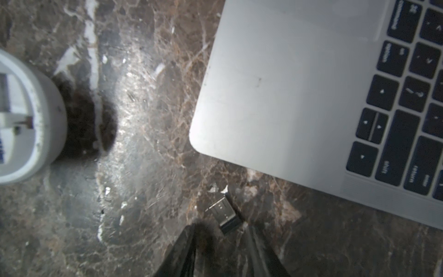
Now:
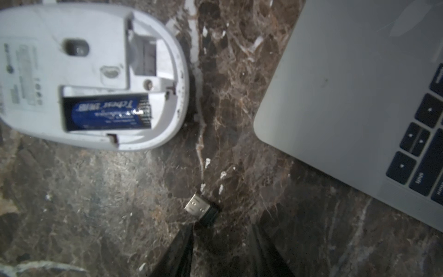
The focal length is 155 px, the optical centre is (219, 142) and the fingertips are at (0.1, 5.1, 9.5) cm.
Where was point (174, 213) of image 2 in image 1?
[72, 244]
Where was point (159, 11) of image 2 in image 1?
[59, 39]
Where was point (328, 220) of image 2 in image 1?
[241, 258]
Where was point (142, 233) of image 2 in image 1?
[38, 264]
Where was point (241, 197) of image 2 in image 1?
[144, 229]
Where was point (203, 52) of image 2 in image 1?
[103, 79]
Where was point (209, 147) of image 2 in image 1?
[108, 175]
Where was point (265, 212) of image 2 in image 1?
[170, 246]
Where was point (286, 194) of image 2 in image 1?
[193, 228]
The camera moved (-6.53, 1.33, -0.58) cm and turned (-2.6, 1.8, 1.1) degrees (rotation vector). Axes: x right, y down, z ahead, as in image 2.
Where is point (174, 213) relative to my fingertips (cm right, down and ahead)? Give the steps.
Same point in image 1: (72, 244)
Lens distortion: small
Without the rotation = (72, 244) rotated by (2.6, -1.8, -1.1) degrees = (69, 240)
Parallax in x = 69 - 174 = -105 px
Pixels from centre = 69 - 219 = -150 px
Depth = (focal length * move right - pixels from centre * move ahead) / parallax = (155 * (-6.53) - (-150) * (-0.58)) / (-105) = (-1012.15 - 87) / (-105) = -1099.15 / (-105) = 10.5 cm
Right of the camera ≈ -3.0 cm
Down from the camera ≈ 4.5 cm
Offset = (right, down, depth) - fingertips = (-3.0, 4.5, 10.5) - (0.1, 5.1, 9.5) = (-3.1, -0.6, 1.0) cm
Between the fingers? maybe
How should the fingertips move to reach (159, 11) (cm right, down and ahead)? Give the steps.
Same point in image 1: (59, 39)
Lens distortion: small
Without the rotation = (59, 39) rotated by (2.6, -1.8, -1.1) degrees = (41, 28)
Parallax in x = 41 - 159 = -118 px
Pixels from centre = 41 - 219 = -178 px
Depth = (focal length * move right - pixels from centre * move ahead) / parallax = (155 * (-6.53) - (-178) * (-0.58)) / (-118) = (-1012.15 - 103.24) / (-118) = -1115.39 / (-118) = 9.5 cm
Right of the camera ≈ -3.6 cm
Down from the camera ≈ -7.5 cm
Offset = (right, down, depth) - fingertips = (-3.6, -7.5, 9.5) - (0.1, 5.1, 9.5) = (-3.7, -12.6, 0.0) cm
Between the fingers? no
